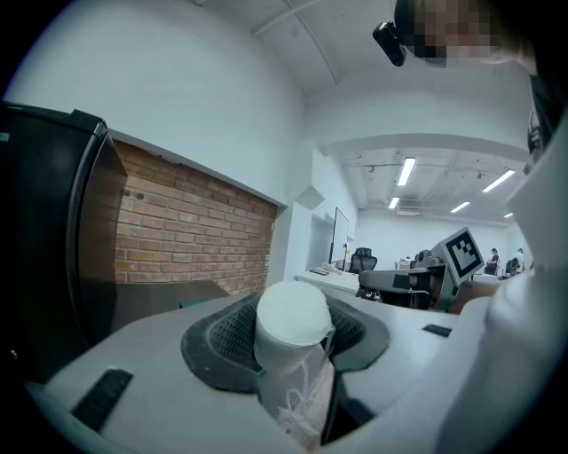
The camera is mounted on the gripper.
which is deeper the point at column 274, row 131 or the point at column 373, row 201
Options: the point at column 274, row 131 | the point at column 373, row 201
=> the point at column 373, row 201
Give the range difference of the point at column 389, row 255 relative to the point at column 371, row 273.
Options: 0.9 m | 1.4 m | 2.5 m | 4.2 m
=> 4.2 m
Work out which of the point at column 357, row 277 and the point at column 270, row 194 is closer to the camera.
Options: the point at column 357, row 277 | the point at column 270, row 194
=> the point at column 270, row 194
In this picture, how far from the camera is the point at column 306, row 200?
Options: 0.8 m | 1.3 m
=> 1.3 m
Distance, the point at column 373, row 201 to the point at column 371, row 273?
Options: 5.9 m | 3.4 m
=> 5.9 m
